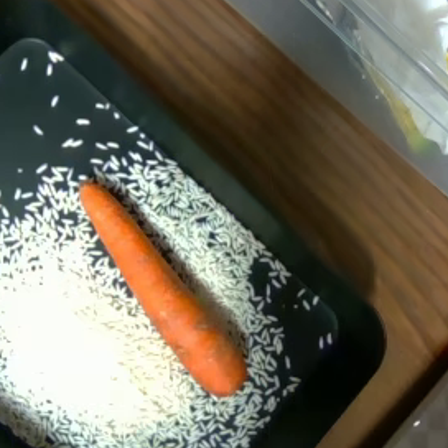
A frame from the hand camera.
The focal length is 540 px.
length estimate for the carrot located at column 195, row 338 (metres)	0.137
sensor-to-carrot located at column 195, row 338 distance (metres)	0.277
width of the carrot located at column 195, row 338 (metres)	0.023
